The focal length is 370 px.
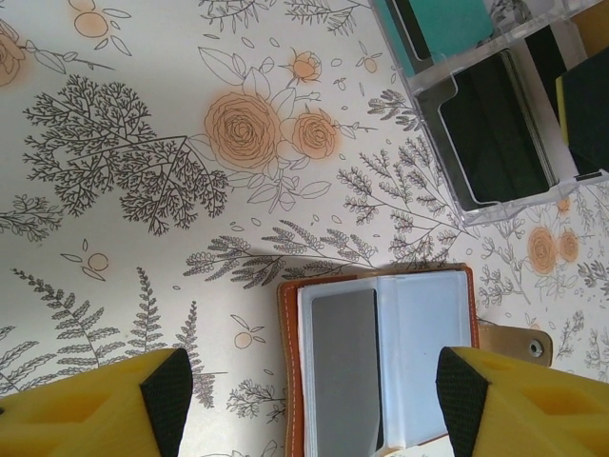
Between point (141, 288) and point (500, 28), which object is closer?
point (141, 288)

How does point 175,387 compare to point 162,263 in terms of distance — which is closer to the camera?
point 175,387

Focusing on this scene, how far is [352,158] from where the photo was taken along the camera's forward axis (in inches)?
8.62

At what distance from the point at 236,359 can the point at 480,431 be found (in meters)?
0.127

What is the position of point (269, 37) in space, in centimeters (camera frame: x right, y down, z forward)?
(-2.1, -10.3, 19.9)

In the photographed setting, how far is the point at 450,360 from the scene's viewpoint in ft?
0.279

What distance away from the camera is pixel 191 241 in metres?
0.172

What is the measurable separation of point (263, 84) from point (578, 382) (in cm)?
18.0

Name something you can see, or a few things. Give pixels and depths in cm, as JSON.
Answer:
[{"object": "card holder", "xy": [381, 352], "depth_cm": 20.3}, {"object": "grey card", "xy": [343, 372], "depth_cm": 18.3}]

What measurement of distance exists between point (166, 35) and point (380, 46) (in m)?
0.132

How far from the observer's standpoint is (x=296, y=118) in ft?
0.666

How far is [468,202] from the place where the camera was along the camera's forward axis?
0.818 ft

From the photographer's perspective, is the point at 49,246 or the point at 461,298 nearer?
the point at 49,246

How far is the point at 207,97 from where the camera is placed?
0.181 meters

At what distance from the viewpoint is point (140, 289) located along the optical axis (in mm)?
160

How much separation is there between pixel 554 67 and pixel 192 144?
19.8 cm

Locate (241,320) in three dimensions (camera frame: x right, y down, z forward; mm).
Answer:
(-32, 44, 180)

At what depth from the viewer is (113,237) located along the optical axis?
15.7 cm
